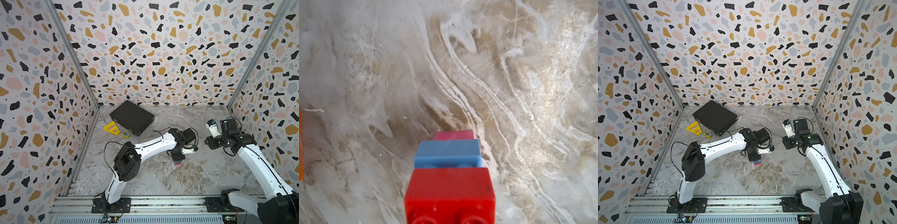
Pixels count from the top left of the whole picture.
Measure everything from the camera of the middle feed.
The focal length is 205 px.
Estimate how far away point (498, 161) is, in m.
0.18
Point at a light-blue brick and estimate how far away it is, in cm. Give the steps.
Position in the image: (447, 153)
Endpoints: (415, 154), (480, 153)
Size in pixels = √((480 - 415)² + (154 - 153)²) = 65 px
True size ≈ 3.1 cm
Distance from the camera = focal length × true size / size in pixels = 205 × 3.1 / 65 = 9.8 cm
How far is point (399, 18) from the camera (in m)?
0.15
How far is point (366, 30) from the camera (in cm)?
15.1
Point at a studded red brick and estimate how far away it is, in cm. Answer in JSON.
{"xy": [449, 207], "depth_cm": 7.0}
